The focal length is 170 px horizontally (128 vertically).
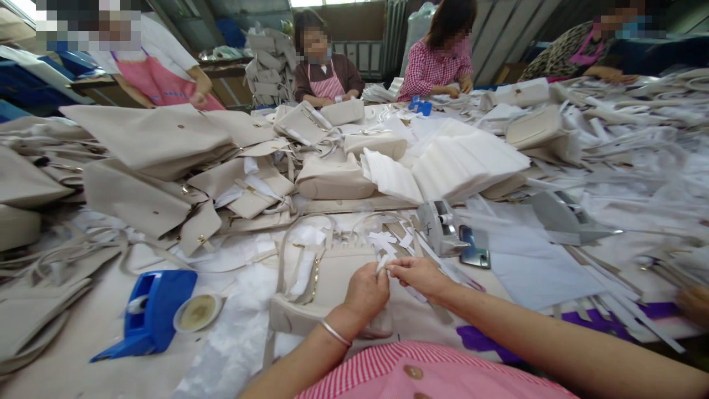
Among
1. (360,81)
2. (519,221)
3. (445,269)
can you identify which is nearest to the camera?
(445,269)

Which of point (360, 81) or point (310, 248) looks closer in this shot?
point (310, 248)

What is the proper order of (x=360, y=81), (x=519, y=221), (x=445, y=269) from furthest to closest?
(x=360, y=81)
(x=519, y=221)
(x=445, y=269)

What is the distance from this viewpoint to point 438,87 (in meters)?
1.146

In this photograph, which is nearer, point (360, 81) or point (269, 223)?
point (269, 223)

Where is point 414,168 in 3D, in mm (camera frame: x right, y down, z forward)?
(258, -169, 702)

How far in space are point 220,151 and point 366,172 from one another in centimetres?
48.1

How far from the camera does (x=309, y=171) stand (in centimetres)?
54.0

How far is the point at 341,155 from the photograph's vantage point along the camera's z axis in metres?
0.860

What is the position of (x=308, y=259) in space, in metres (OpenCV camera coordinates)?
(-0.118, 0.216, 0.467)

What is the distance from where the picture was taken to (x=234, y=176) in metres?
0.591

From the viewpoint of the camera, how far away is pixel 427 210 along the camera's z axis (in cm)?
55.2

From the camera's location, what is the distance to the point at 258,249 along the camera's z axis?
1.822ft

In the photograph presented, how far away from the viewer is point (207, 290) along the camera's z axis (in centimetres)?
48.8

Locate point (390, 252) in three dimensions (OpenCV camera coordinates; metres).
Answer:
(0.118, 0.210, 0.513)

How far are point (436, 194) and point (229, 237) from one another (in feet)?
2.455

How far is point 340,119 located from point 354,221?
91.9 cm

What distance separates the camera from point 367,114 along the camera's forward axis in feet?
3.941

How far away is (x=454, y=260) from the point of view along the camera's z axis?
1.668ft

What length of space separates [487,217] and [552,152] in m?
0.421

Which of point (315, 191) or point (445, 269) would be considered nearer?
point (445, 269)

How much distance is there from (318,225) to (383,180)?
0.995 feet

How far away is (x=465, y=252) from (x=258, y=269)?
606 mm
